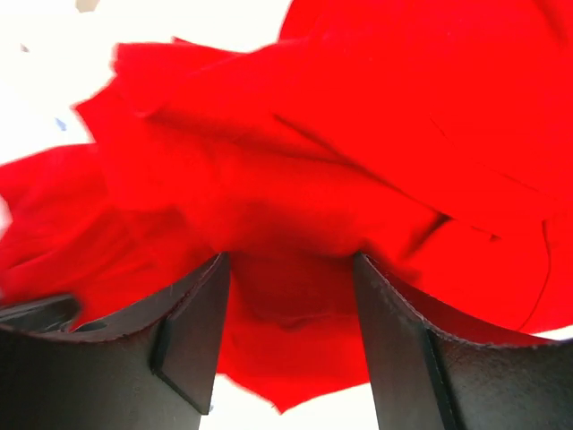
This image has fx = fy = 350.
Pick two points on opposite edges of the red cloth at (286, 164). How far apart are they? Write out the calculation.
Physical span ≈ 19.5 cm
Edges: (286, 19), (286, 408)
Span in the image = 408 - 19 = 389 px
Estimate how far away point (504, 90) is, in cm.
13.3
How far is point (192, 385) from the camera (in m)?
0.098
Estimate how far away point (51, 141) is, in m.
0.176
